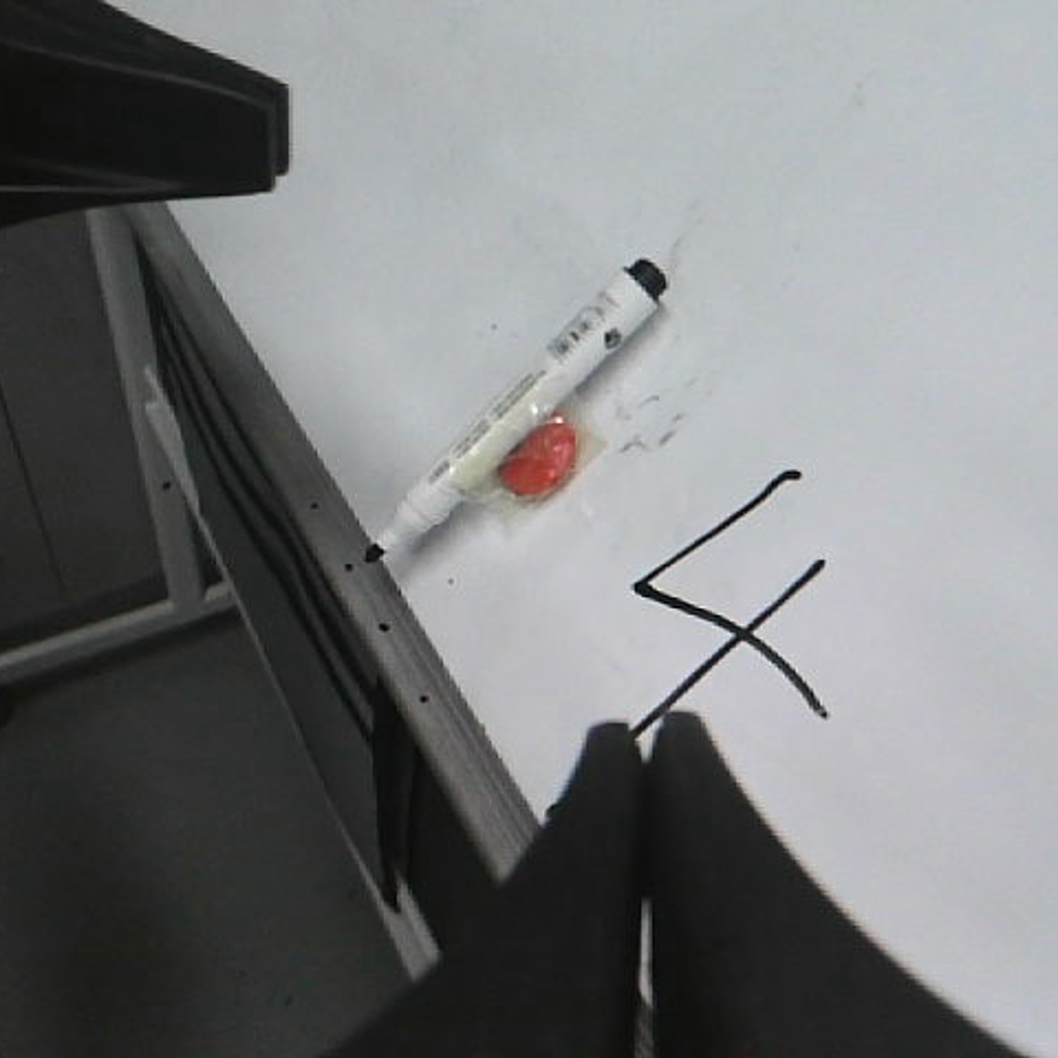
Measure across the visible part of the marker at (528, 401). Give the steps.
Real size: about 14.1 cm
Edge pixels: (373, 561), (658, 269)
Size in pixels = sqrt((658 - 373)^2 + (561 - 269)^2) = 408 px
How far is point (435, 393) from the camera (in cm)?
38.5
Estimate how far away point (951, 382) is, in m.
0.290
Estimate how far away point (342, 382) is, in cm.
41.1
